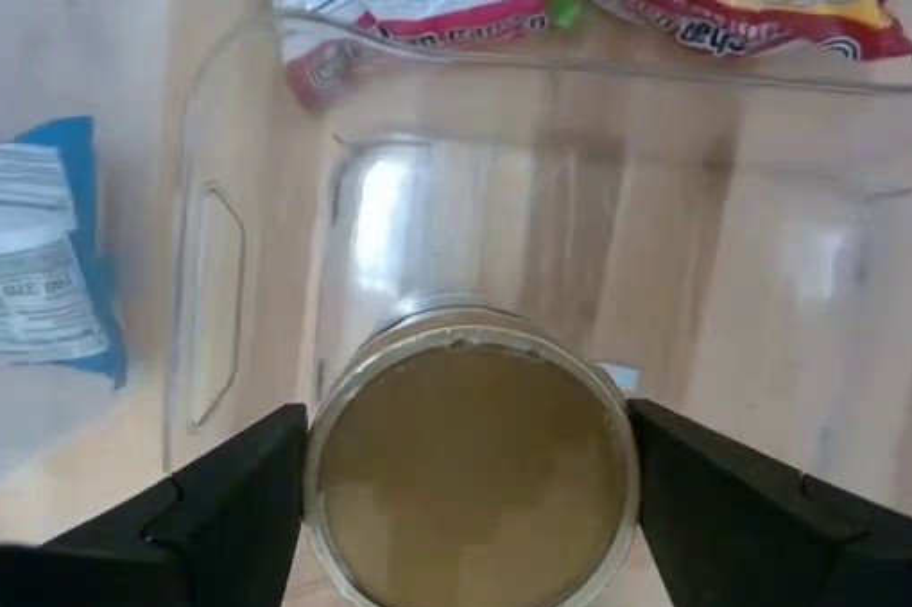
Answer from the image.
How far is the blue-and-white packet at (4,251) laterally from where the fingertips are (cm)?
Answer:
left by 18 cm
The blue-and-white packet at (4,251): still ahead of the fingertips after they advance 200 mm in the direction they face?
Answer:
no
